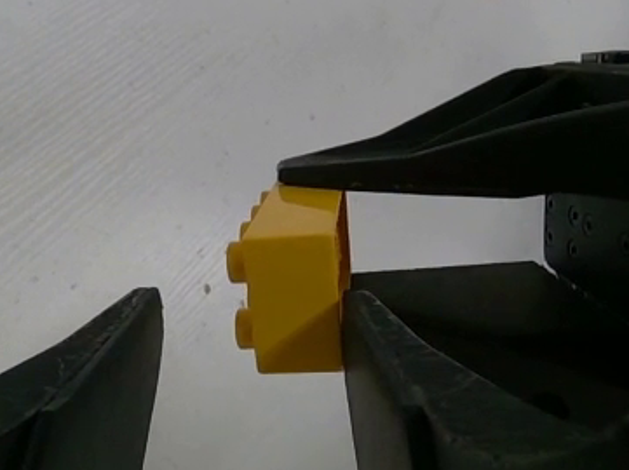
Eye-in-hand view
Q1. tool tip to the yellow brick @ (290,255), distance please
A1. 17 mm

